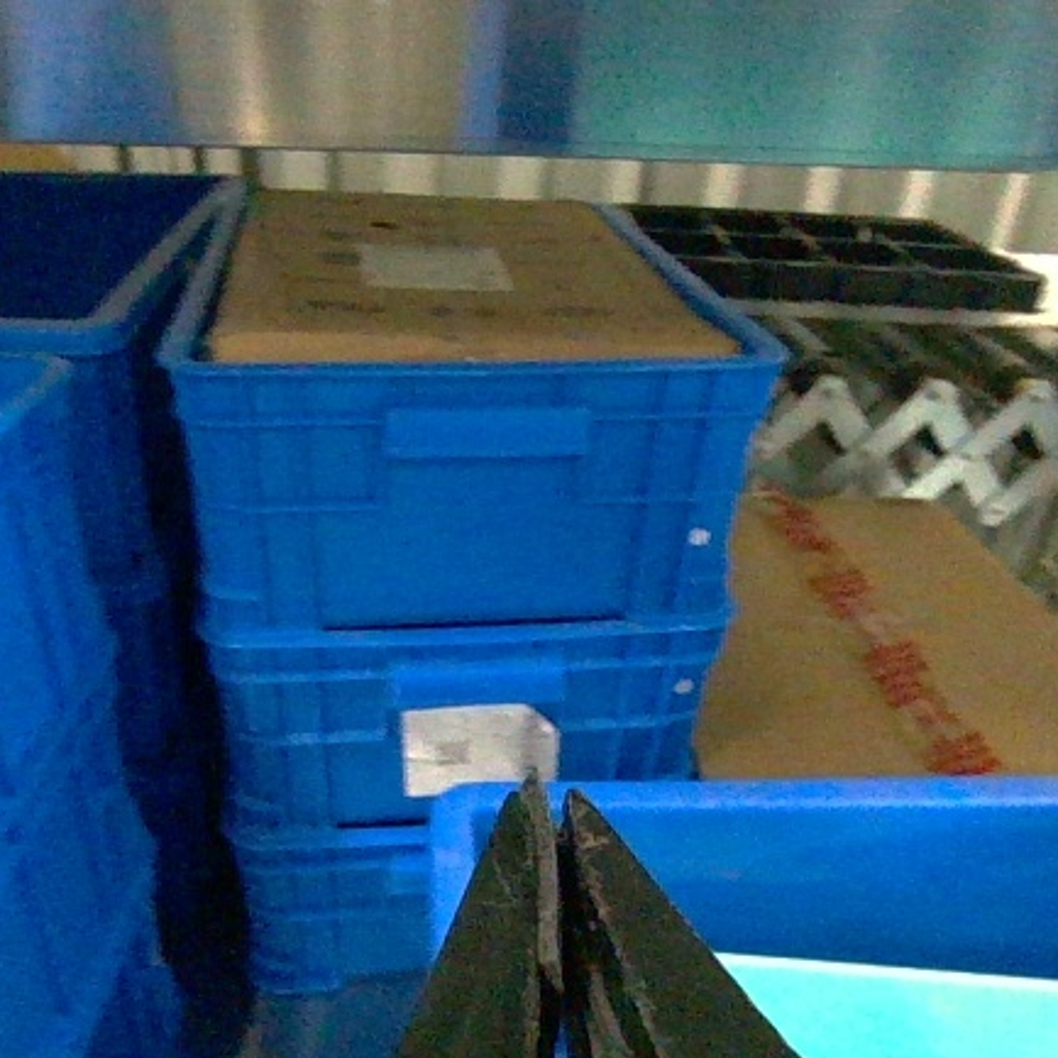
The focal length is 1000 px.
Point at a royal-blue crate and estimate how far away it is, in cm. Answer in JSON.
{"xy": [333, 897], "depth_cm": 67.5}
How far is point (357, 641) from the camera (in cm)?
56.3
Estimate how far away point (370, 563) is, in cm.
55.0
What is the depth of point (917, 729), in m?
0.745
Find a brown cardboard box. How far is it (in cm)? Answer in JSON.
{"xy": [340, 279], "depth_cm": 63.0}
